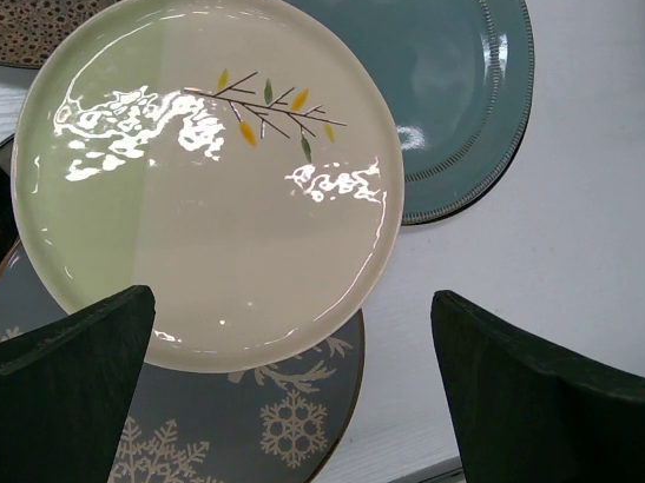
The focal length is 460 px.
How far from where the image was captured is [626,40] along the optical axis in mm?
405

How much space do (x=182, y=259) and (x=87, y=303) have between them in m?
0.053

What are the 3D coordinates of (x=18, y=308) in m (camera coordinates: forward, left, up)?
(0.236, 0.161, -0.035)

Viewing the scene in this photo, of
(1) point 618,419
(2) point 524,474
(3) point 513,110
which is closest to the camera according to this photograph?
(1) point 618,419

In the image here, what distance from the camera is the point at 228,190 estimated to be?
25.4 centimetres

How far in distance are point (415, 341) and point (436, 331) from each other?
21.0 centimetres

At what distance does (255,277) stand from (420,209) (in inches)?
4.84

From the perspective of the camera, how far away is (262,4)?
0.826 ft

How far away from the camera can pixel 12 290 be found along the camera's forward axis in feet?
0.772

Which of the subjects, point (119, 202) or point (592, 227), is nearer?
point (119, 202)

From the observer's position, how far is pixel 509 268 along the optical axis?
1.221ft

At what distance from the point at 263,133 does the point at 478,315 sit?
0.176m

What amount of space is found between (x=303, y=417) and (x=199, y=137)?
0.177 meters

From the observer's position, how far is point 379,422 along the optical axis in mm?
339

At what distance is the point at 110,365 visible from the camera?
117mm

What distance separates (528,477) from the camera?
86mm

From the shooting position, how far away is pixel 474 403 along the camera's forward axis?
4.42 inches

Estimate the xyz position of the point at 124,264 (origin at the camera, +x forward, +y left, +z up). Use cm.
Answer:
(23.9, 10.5, -1.2)

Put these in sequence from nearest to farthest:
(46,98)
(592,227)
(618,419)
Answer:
(618,419) → (46,98) → (592,227)

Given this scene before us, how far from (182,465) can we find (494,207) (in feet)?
0.938

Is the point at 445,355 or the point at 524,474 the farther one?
the point at 445,355

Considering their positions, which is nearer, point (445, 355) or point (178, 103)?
point (445, 355)

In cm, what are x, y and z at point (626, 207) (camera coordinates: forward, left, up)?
(41.1, -26.7, 2.9)
